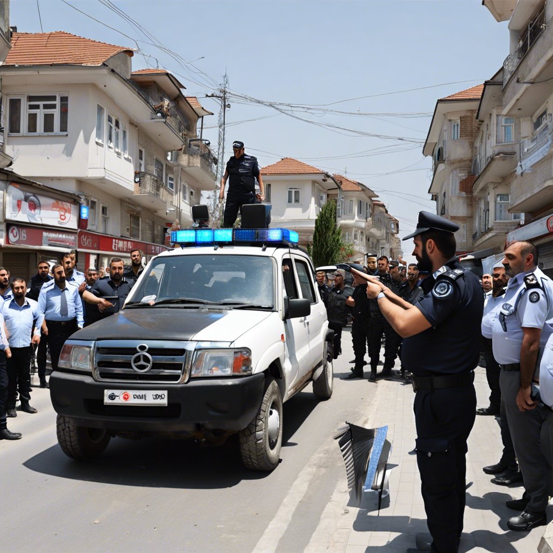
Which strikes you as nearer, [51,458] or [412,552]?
[412,552]

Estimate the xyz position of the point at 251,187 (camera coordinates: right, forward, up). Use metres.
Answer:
(-0.36, 9.44, 1.31)

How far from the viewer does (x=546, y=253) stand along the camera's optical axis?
20641 millimetres

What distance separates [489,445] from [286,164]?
5323 centimetres

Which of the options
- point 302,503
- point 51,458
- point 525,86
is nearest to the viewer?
point 302,503

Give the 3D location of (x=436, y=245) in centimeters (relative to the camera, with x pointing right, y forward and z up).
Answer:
(94, 378, 18)

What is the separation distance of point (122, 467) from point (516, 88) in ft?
64.5

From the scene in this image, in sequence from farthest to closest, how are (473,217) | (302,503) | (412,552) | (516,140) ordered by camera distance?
1. (473,217)
2. (516,140)
3. (302,503)
4. (412,552)

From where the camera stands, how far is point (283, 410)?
8.90m

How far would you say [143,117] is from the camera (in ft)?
95.7

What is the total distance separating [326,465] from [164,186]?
27578 mm

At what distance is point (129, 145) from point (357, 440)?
25992 mm

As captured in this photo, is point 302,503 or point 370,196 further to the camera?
point 370,196

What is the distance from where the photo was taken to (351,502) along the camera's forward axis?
15.0 ft

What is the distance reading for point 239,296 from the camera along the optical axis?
6461 millimetres

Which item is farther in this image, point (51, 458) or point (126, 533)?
point (51, 458)

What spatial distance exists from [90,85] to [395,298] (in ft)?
75.2

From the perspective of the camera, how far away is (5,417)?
719 centimetres

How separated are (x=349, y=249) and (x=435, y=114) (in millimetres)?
20786

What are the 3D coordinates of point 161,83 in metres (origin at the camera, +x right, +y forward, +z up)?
(-5.90, 33.00, 9.93)

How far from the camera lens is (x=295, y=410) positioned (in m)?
8.76

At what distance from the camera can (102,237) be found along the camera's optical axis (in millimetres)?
24906

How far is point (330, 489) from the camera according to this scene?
5.45 meters
